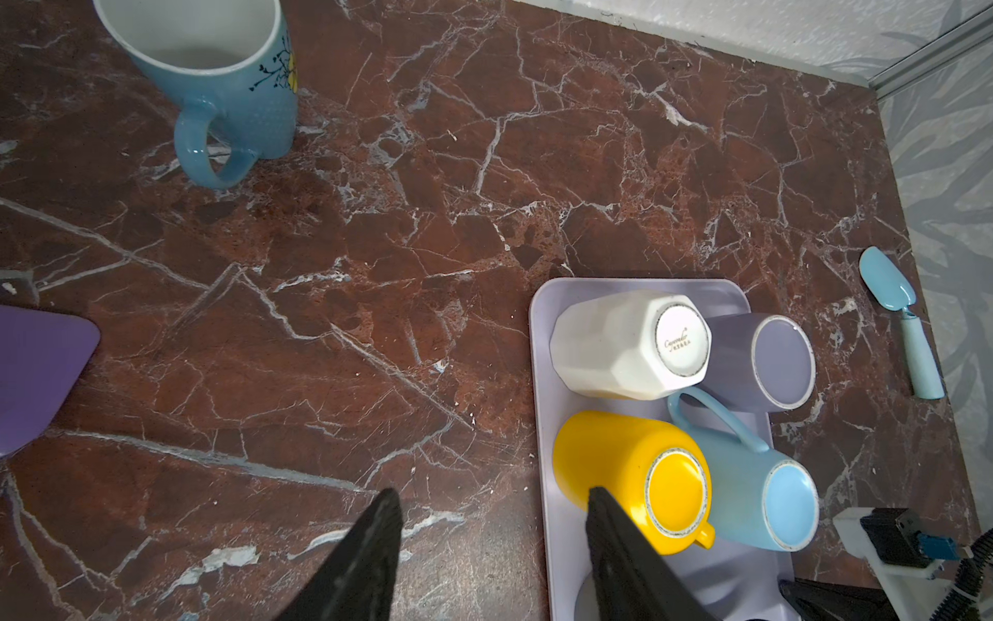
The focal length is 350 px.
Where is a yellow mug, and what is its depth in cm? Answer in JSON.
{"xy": [617, 468], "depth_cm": 23.2}
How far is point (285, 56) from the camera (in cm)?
20.7
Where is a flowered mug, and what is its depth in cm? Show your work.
Pixel: (226, 82)
Edges: (163, 93), (287, 24)
Size in pixels = sqrt((287 - 163)^2 + (93 - 24)^2) = 142 px
Actual size ≈ 7.5 cm
Distance from the camera = focal length * actual size / size in pixels = 350 * 7.5 / 142 = 18.5 cm
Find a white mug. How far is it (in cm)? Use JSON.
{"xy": [617, 343], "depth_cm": 24.0}
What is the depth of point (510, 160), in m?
0.346
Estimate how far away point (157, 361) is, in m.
0.240
